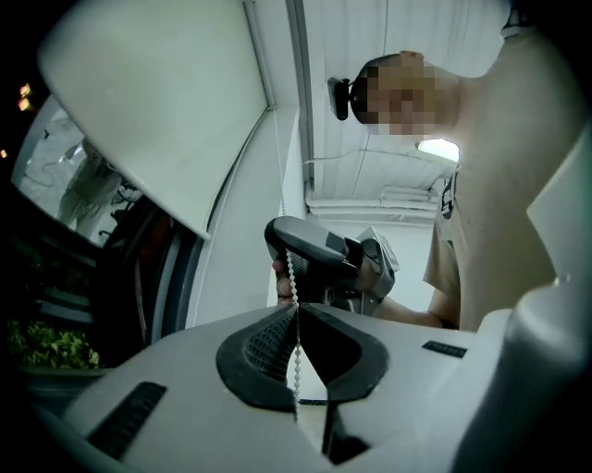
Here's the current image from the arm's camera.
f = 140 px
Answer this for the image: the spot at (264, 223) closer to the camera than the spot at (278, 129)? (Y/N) Y
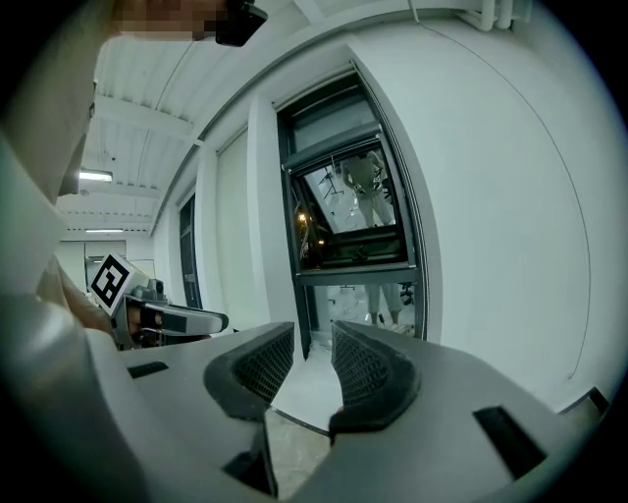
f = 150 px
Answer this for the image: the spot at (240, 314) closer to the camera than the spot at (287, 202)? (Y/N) N
